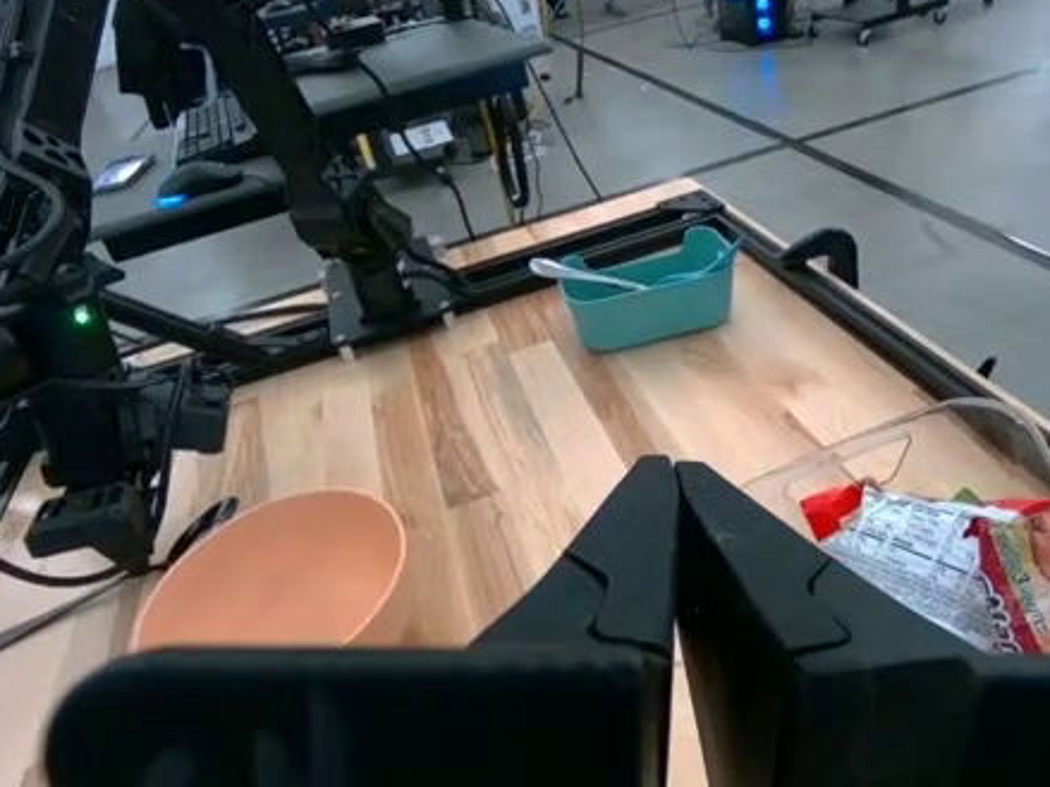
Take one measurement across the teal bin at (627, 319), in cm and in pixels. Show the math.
True span ~ 14.5 cm
Opposite edges: (570, 308), (733, 270)
Apparent span = sqrt((733 - 570)**2 + (308 - 270)**2) = 167 px
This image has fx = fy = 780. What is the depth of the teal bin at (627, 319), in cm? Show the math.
Depth = focal length * true span / apparent span = 780 * 14.5 / 167 = 67.7 cm
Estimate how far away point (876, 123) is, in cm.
348.3
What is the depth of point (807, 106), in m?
3.827
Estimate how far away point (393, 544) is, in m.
0.452
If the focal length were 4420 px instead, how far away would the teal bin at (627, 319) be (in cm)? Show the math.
Depth = focal length * true span / apparent span = 4420 * 14.5 / 167 = 383.8 cm
